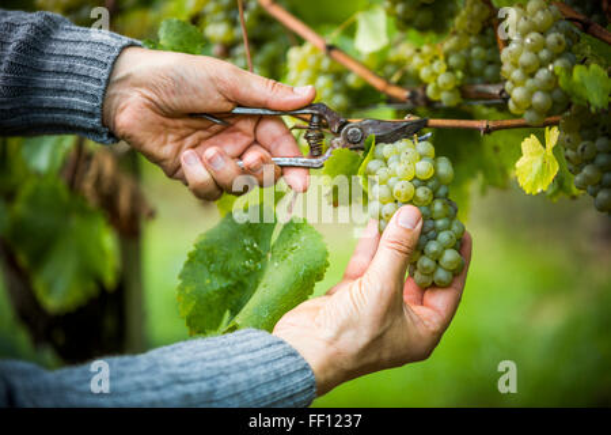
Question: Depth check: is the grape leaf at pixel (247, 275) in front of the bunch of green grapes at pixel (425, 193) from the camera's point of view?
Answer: no

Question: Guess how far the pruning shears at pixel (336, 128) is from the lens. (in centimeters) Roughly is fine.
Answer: Around 72 centimeters.

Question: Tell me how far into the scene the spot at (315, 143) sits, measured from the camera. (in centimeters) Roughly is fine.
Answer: 74 centimeters, roughly.

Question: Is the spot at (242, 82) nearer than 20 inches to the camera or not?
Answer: no

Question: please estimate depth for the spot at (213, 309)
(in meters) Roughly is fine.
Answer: The spot at (213, 309) sits about 0.76 meters away.

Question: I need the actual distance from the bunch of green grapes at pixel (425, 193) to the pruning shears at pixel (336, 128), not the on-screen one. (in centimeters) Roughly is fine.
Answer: Approximately 11 centimeters.

